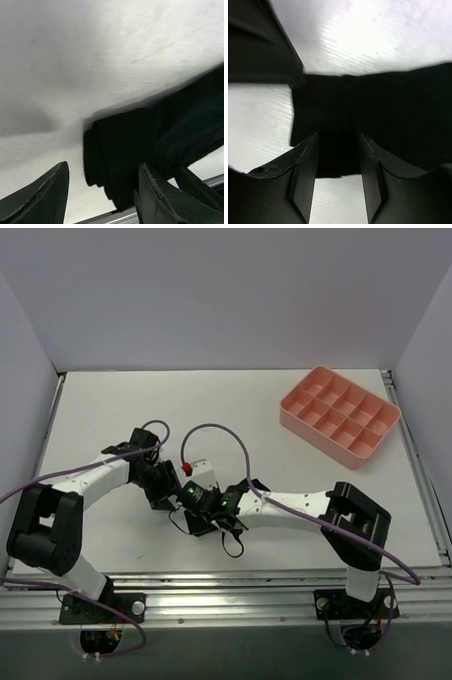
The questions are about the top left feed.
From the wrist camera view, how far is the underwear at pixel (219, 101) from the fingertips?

Estimated at 4.3 inches.

